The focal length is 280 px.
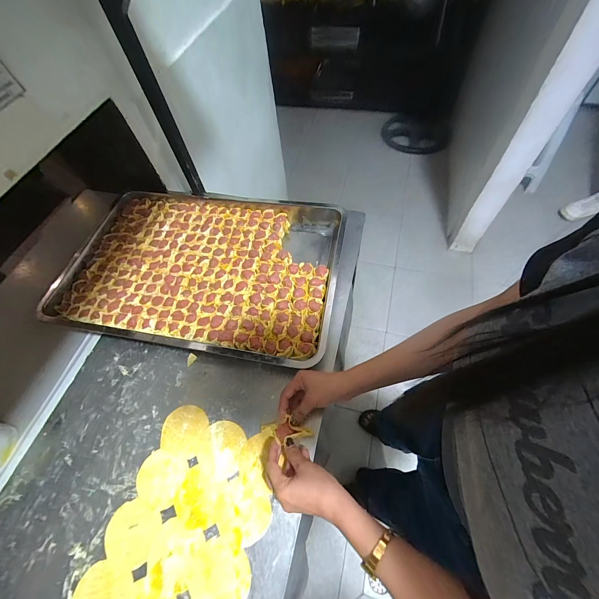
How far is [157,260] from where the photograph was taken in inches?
25.21

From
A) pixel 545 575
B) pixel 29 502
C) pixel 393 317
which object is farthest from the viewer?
pixel 393 317

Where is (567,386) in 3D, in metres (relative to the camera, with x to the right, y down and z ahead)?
(0.160, 0.052, 0.170)

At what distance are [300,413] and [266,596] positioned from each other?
231 mm

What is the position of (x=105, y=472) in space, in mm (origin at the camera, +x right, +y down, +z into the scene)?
(-318, 284, 467)

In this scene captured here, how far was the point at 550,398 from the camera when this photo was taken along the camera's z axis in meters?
0.176

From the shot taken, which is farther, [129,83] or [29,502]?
[129,83]

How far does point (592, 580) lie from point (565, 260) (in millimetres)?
185

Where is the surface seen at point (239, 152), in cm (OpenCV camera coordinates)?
(-30.8, -75.2, 145.8)

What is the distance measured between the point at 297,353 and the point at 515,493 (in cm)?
35.8

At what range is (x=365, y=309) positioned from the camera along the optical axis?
4.881 feet

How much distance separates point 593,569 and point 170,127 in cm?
83.5

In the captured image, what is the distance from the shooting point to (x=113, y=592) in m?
0.391

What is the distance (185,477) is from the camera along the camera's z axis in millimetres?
455

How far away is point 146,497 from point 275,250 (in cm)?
49.1

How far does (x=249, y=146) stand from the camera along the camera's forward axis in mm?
1437

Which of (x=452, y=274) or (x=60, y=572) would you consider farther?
(x=452, y=274)

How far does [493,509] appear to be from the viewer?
0.183 meters

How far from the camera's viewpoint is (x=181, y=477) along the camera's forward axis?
0.455 metres

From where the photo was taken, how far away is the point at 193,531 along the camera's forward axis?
0.419m

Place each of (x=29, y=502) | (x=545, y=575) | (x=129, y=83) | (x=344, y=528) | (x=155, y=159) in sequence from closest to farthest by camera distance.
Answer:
(x=545, y=575)
(x=344, y=528)
(x=29, y=502)
(x=129, y=83)
(x=155, y=159)

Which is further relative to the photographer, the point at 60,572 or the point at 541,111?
the point at 541,111

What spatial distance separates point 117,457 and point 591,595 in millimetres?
574
